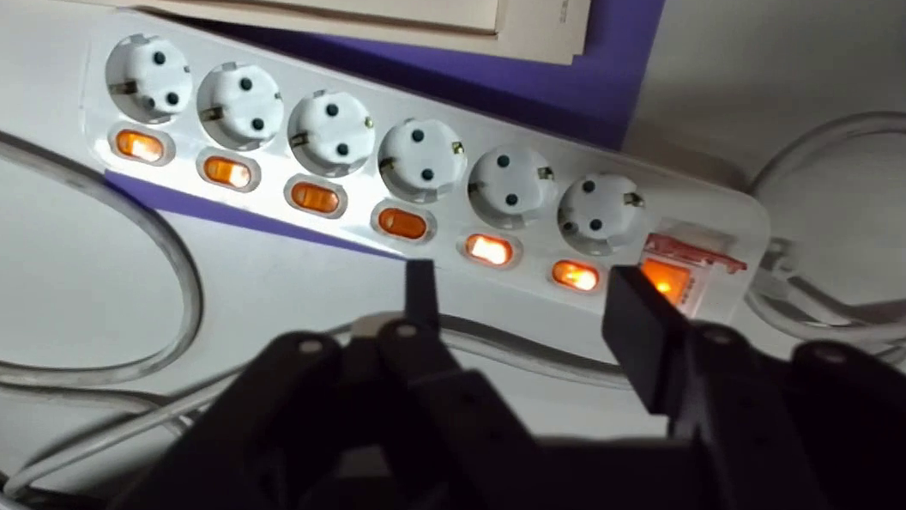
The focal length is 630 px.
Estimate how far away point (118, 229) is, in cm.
33.9
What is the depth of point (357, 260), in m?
0.34
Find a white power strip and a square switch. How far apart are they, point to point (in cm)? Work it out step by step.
White power strip: pixel (448, 214), depth ≈ 28.7 cm
Square switch: pixel (669, 276), depth ≈ 28.9 cm
Difference in the image plane ≈ 10.6 cm
Depth difference = 28.9 - 28.7 = 0.2 cm
Straight-line distance = √(difference in the image plane² + depth difference²) = √(10.6² + 0.2²) = 10.6 cm
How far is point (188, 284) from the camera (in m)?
0.34
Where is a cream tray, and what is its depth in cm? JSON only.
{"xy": [541, 5], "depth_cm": 27.3}
